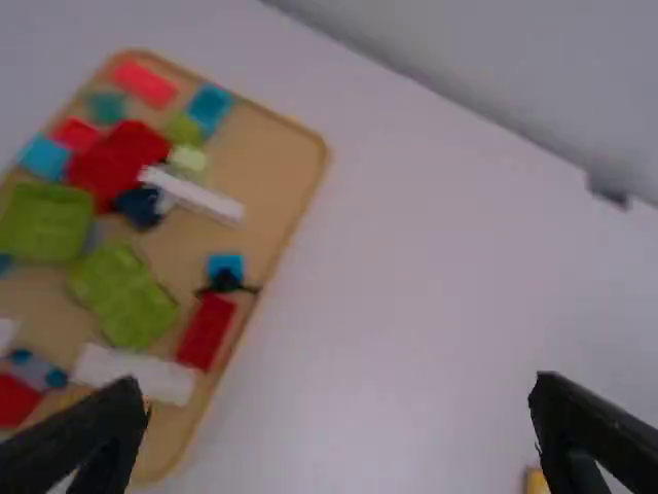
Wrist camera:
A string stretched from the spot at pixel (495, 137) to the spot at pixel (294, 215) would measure 294 millimetres.
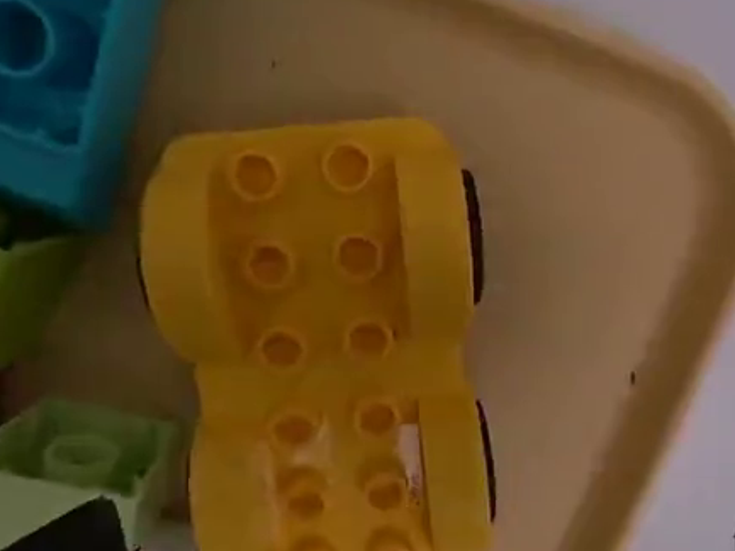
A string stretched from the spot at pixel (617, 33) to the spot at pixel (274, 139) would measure 69 millimetres.
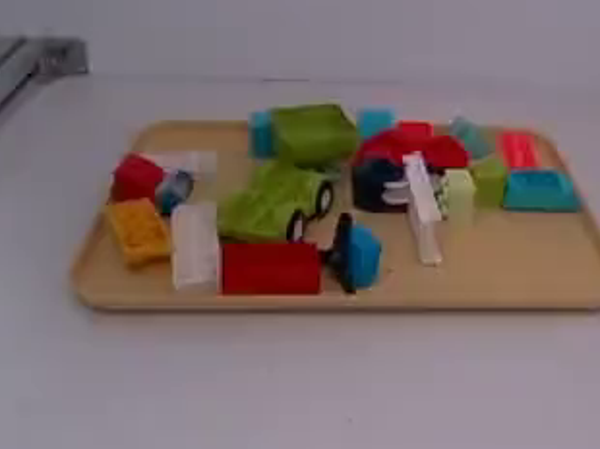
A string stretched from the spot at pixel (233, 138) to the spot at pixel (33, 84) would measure 236 millimetres.
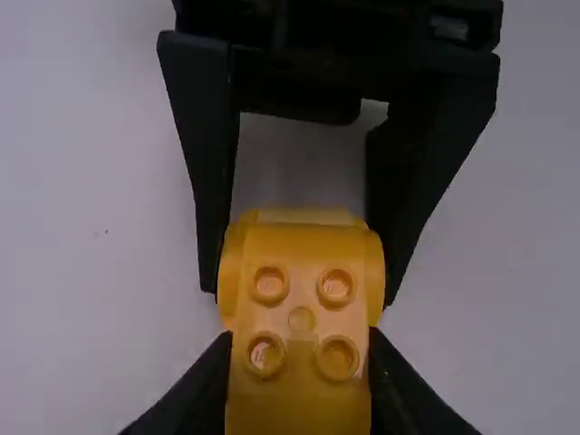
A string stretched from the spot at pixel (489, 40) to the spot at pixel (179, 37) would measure 91 millimetres.
